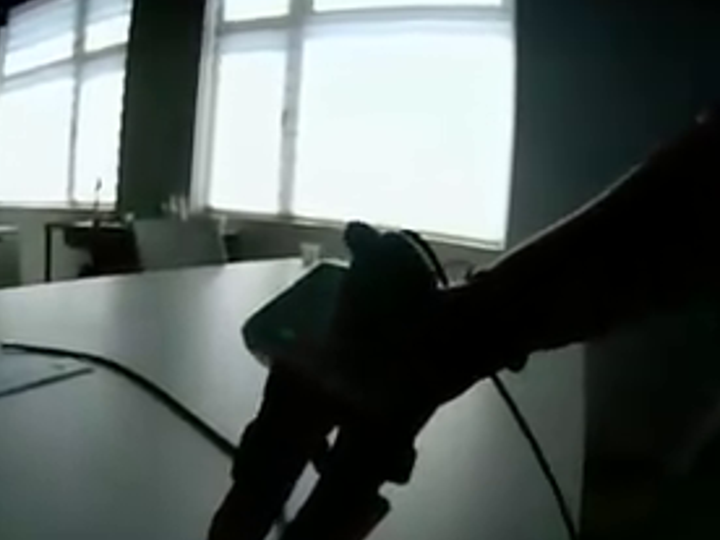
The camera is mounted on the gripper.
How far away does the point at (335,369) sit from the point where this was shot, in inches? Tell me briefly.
The point at (335,369) lies at roughly 8.5 inches from the camera.
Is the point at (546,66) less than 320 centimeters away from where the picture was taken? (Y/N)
Y
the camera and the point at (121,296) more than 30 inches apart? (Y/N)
Y
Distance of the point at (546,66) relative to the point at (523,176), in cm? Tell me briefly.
distance from the point at (523,176) to the point at (546,66) is roughly 52.6 centimeters
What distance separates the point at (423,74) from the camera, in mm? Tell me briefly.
The distance from the camera to the point at (423,74) is 2650 millimeters.
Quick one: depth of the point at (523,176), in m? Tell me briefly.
Relative to the camera, the point at (523,176) sits at a depth of 2.393 meters.
